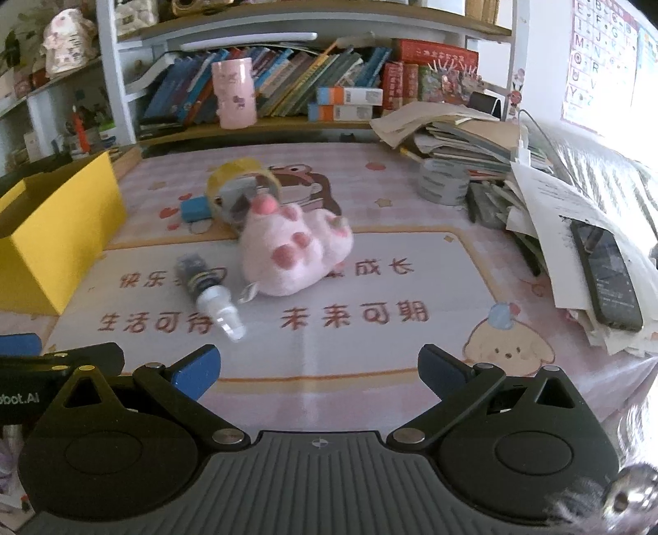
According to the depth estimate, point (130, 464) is 42 mm from the camera.
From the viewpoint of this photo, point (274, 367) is 235 mm away.
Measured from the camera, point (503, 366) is 225 mm away.
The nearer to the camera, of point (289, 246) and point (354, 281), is point (289, 246).
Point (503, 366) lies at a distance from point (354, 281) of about 168 mm.
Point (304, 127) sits 637 mm from the camera.
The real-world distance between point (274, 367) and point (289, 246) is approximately 97 mm.
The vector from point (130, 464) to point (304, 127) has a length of 699 mm.
